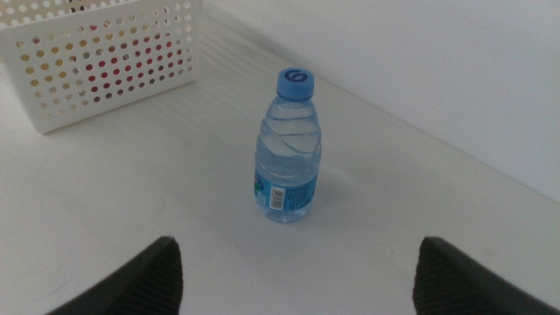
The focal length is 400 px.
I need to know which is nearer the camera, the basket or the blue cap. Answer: the blue cap
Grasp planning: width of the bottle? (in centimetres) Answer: 6.0 centimetres
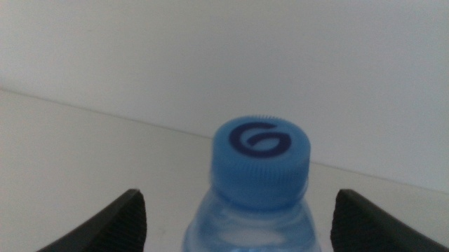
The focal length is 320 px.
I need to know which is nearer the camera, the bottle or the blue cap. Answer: the bottle
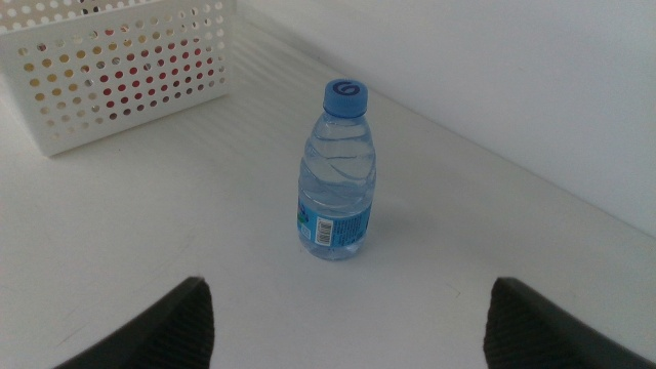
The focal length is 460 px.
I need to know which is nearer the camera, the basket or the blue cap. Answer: the blue cap
